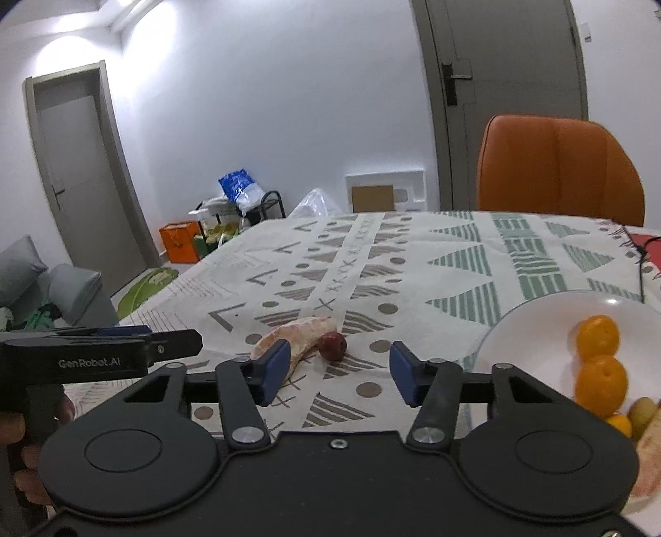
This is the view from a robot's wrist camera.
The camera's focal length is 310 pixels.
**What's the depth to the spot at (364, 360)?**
About 24.4 cm.

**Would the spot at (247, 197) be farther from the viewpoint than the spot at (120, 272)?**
No.

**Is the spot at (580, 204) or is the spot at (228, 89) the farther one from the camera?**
The spot at (228, 89).

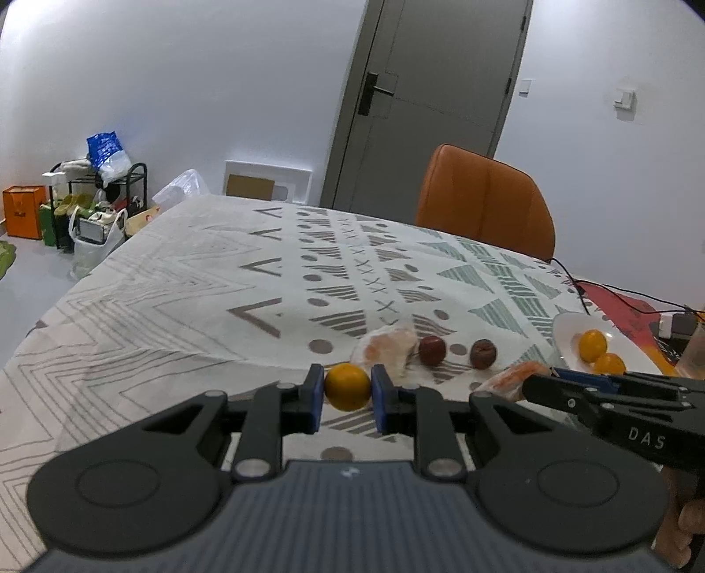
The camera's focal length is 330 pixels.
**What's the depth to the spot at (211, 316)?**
About 24.1 cm.

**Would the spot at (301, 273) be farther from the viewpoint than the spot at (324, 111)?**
No.

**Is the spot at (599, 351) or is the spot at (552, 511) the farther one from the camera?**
The spot at (599, 351).

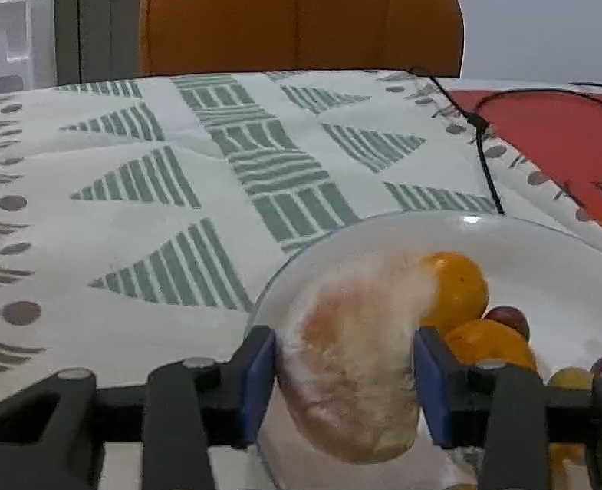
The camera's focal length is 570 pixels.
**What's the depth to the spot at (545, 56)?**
About 100.0 cm.

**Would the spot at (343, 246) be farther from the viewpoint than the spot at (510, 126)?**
No.

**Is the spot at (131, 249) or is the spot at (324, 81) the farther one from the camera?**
The spot at (324, 81).

